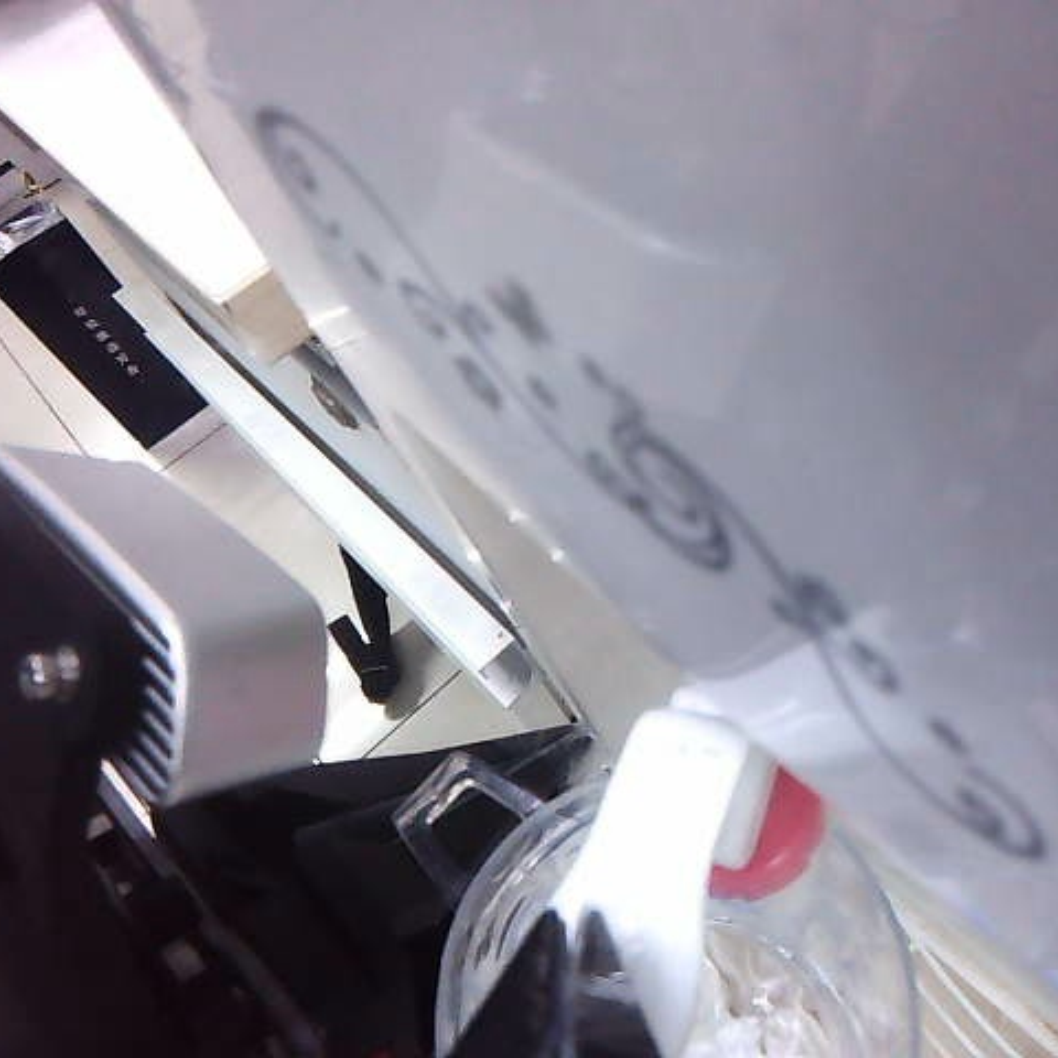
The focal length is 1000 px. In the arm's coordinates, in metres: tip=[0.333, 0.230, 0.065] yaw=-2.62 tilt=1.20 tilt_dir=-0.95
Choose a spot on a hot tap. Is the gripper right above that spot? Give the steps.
Hot tap: pixel (774, 834)
Where the gripper would land: (570, 922)
Gap right in the image ≈ 0.016 m
Gap up in the image ≈ 0.018 m
Image right, in the arm's axes = (cos(yaw), sin(yaw)) = (cos(-2.62), sin(-2.62)) = (-0.867, -0.498)
Image up, in the arm's axes = (-sin(yaw), cos(yaw)) = (0.498, -0.867)
Move = gap right * image right + gap up * image up = 0.016 * (-0.867, -0.498) + 0.018 * (0.498, -0.867) = (-0.005, -0.024) m
Target = tip + move = (0.333, 0.230) + (-0.005, -0.024) = (0.328, 0.206) m
Length of the move = sqrt((-0.005)^2 + (-0.024)^2) = 0.025 m
Lined up (within 0.02 m)? 0.025 >= 0.02, so no
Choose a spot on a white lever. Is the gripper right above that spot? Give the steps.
White lever: pixel (655, 847)
Where the gripper would land: (570, 922)
Gap right in the image ≈ 0.008 m
Gap up in the image ≈ 0.008 m
Image right, in the arm's axes = (cos(yaw), sin(yaw)) = (cos(-2.62), sin(-2.62)) = (-0.867, -0.498)
Image up, in the arm's axes = (-sin(yaw), cos(yaw)) = (0.498, -0.867)
Move = gap right * image right + gap up * image up = 0.008 * (-0.867, -0.498) + 0.008 * (0.498, -0.867) = (-0.003, -0.011) m
Target = tip + move = (0.333, 0.230) + (-0.003, -0.011) = (0.330, 0.219) m
Length of the move = sqrt((-0.003)^2 + (-0.011)^2) = 0.011 m
Lined up (within 0.02 m)? 0.011 < 0.02, so yes
